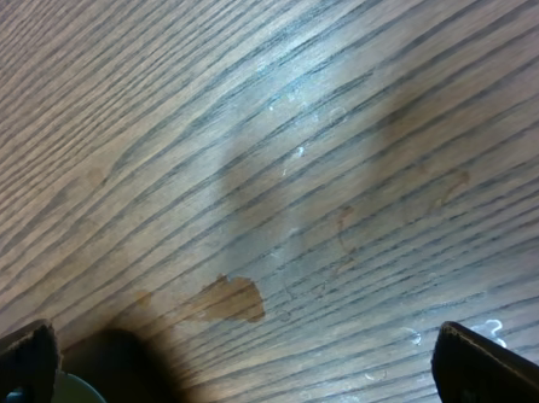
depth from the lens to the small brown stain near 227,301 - 19 cm
